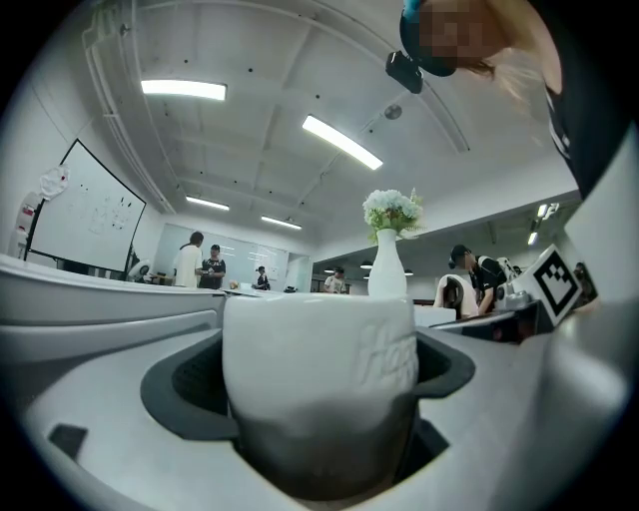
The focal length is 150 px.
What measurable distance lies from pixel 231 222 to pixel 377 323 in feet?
18.391

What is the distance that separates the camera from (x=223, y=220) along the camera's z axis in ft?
14.808

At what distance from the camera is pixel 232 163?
10.326ft

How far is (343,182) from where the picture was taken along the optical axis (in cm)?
366.9

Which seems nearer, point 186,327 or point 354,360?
point 354,360

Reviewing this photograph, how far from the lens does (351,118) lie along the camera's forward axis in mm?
1928

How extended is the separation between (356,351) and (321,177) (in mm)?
4046

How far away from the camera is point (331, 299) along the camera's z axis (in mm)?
69

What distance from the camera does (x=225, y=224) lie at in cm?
453.5

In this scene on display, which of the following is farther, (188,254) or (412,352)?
(188,254)

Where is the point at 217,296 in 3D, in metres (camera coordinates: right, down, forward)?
(-0.137, 0.056, 0.177)

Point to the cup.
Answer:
(317, 385)

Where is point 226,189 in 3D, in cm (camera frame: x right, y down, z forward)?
(-276.3, -198.7, 386.8)

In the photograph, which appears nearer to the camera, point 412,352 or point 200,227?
point 412,352

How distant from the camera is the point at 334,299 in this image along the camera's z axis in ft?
0.227

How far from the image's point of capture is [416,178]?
2.540 meters

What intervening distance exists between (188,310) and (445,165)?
3.447m

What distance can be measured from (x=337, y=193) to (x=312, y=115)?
2866mm
